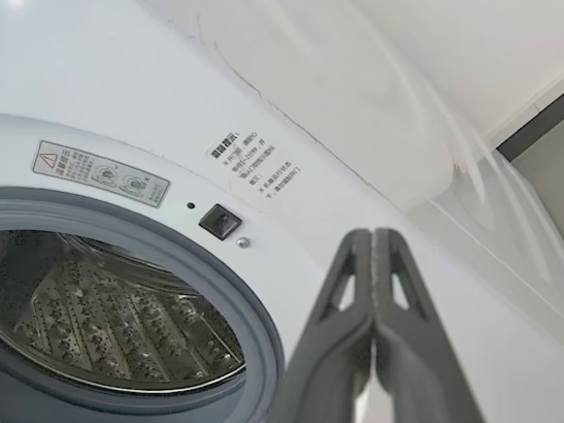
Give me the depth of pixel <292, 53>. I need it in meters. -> Depth: 0.390 m.
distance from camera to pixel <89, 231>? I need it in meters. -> I'd estimate 0.389 m.
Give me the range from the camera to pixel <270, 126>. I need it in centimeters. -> I'd say 30.6 cm.
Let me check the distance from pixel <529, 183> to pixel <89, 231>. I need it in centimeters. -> It comes to 76.4 cm.
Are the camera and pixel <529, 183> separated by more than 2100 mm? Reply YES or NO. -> NO.
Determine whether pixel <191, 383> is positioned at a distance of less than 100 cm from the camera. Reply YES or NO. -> YES.
